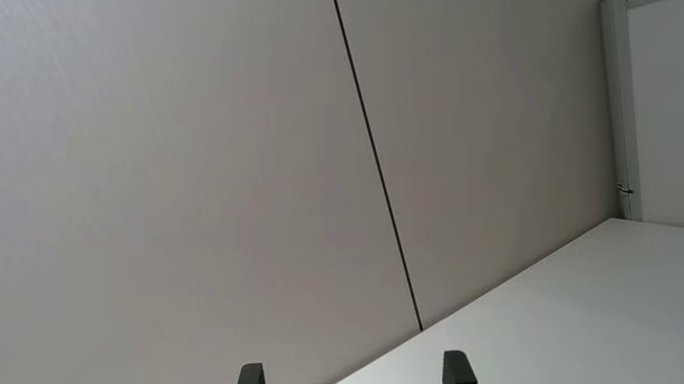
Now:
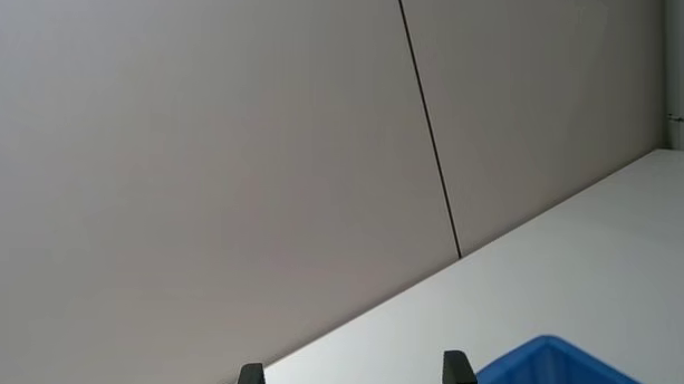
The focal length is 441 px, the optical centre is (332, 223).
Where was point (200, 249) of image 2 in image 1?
[141, 330]
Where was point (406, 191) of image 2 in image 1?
[364, 264]
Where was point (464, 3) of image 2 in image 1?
[419, 81]
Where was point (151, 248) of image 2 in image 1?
[85, 330]
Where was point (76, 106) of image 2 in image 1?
[8, 182]
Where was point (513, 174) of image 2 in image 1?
[472, 245]
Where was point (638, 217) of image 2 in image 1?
[595, 290]
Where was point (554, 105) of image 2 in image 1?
[509, 177]
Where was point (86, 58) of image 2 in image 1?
[23, 133]
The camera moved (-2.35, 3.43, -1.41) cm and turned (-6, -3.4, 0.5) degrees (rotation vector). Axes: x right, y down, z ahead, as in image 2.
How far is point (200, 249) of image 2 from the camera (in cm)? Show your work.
Match in image 1: (141, 330)
Lens distortion: small
Corrected for the turn = (141, 330) rotated by (6, 3.4, -0.5) degrees = (175, 282)
Parallax in y = 282 - 249 = 33 px
Pixels from centre = 282 - 223 = 59 px
Depth = (focal length * move down - pixels from centre * move ahead) / parallax = (441 * 3.43 - 59 * (-1.41)) / 33 = (1512.63 - (-83.19)) / 33 = 1595.82 / 33 = 48.4 cm
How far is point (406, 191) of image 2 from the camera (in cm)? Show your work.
Match in image 1: (364, 264)
Lens distortion: small
Corrected for the turn = (364, 264) rotated by (6, 3.4, -0.5) degrees = (390, 217)
Parallax in y = 217 - 191 = 26 px
Pixels from centre = 217 - 223 = -6 px
Depth = (focal length * move down - pixels from centre * move ahead) / parallax = (441 * 3.43 - (-6) * (-1.41)) / 26 = (1512.63 - 8.46) / 26 = 1504.17 / 26 = 57.9 cm
